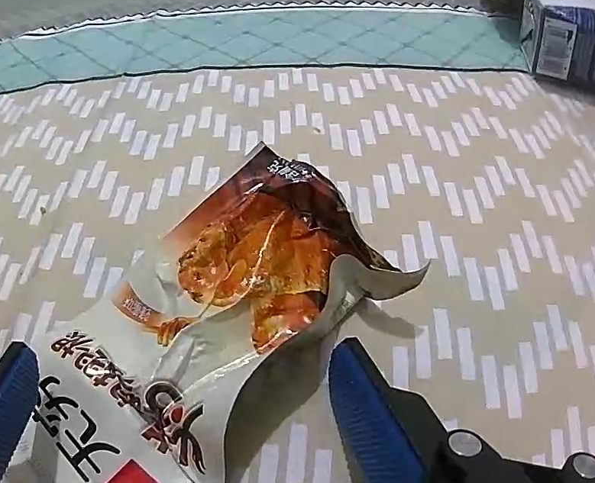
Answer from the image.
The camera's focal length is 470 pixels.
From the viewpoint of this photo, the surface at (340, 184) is 17.2 centimeters away.
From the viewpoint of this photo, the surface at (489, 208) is 16.4 centimeters away.
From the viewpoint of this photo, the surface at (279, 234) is 13.2 centimeters away.
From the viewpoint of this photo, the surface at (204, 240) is 13.3 centimeters away.
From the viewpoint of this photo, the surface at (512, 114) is 20.1 centimeters away.
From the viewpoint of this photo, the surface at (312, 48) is 24.2 centimeters away.
